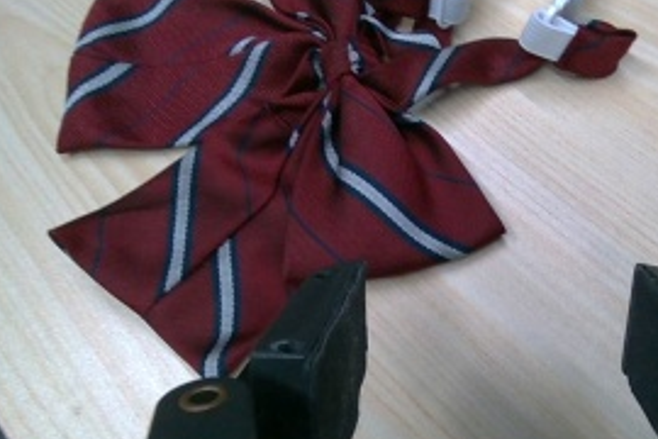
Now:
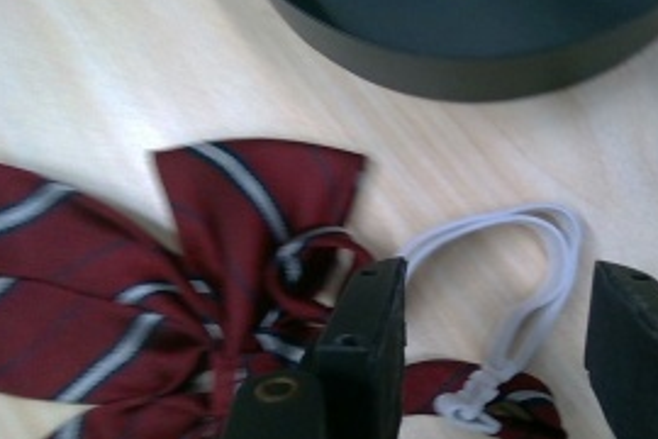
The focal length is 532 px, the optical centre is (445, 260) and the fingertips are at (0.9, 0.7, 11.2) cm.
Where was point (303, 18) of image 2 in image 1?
out of view
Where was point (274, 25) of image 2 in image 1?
out of view
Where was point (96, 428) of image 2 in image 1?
[214, 150]
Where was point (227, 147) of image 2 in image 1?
out of view
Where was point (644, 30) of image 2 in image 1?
out of view
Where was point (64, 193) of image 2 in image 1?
out of view
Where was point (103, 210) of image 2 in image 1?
out of view
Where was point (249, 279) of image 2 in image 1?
out of view
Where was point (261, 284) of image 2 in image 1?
out of view
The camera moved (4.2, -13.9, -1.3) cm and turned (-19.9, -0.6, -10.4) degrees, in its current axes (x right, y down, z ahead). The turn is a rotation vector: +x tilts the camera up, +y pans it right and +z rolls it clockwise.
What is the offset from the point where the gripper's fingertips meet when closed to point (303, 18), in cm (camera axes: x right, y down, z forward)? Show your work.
Same point in image 1: out of view, so can't triangulate
Depth by eye ≈ 12.6 cm
Right of the camera = (x - centre x) × depth / focal length = (303 - 445) × 12.6 / 532 = -3.4 cm
Down from the camera = (y - centre y) × depth / focal length = (18 - 260) × 12.6 / 532 = -5.7 cm
Offset = (right, down, depth) - fingertips = (-3.4, -5.7, 12.6) - (0.9, 0.7, 11.2) = (-4.3, -6.4, 1.4) cm
Between the fingers? no
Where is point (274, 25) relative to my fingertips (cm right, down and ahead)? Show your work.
Same point in image 1: out of view, so can't triangulate
Depth by eye ≈ 15.3 cm
Right of the camera = (x - centre x) × depth / focal length = (274 - 445) × 15.3 / 532 = -4.9 cm
Down from the camera = (y - centre y) × depth / focal length = (25 - 260) × 15.3 / 532 = -6.8 cm
Offset = (right, down, depth) - fingertips = (-4.9, -6.8, 15.3) - (0.9, 0.7, 11.2) = (-5.8, -7.5, 4.1) cm
Between the fingers? no
